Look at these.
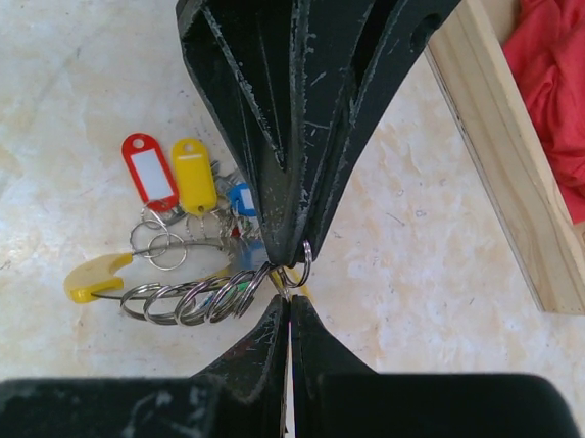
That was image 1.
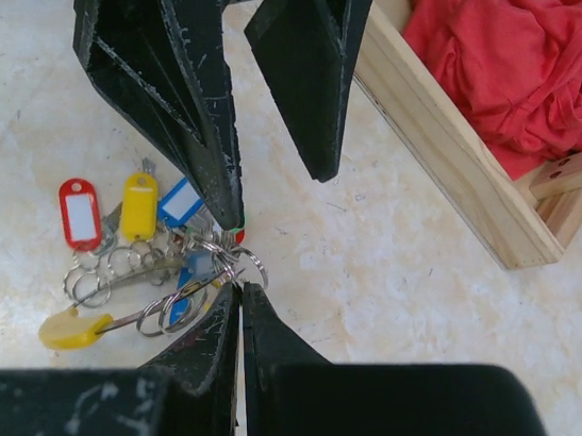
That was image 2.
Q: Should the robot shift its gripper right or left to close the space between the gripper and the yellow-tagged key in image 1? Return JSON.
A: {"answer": "left"}
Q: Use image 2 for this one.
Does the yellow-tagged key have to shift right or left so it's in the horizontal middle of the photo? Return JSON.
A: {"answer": "right"}
